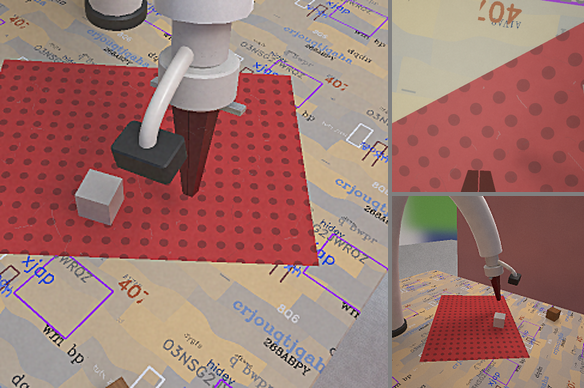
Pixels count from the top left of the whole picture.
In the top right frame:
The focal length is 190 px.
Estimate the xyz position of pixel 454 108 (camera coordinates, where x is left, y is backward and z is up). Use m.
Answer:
(0.026, -0.144, -0.010)

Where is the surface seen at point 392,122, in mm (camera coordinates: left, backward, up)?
(79, -151, -22)

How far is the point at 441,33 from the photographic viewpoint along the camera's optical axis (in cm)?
14.0

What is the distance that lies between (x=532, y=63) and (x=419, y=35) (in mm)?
88

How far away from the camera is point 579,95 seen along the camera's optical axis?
0.438ft

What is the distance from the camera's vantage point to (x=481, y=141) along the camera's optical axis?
5.67 inches

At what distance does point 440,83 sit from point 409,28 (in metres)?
0.048

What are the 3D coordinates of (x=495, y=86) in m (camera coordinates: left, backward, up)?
(-0.006, -0.139, 0.007)

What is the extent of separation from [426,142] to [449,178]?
0.035 meters

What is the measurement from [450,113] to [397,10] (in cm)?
9.0

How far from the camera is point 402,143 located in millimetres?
151

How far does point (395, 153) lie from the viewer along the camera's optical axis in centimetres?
15.3

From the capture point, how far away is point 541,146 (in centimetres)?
14.0

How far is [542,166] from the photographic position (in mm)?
141

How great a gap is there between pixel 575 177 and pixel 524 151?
4.1cm

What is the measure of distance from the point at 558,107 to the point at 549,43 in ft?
0.151

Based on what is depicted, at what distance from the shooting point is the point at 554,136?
0.453 ft

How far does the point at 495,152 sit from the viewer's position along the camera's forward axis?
144 millimetres
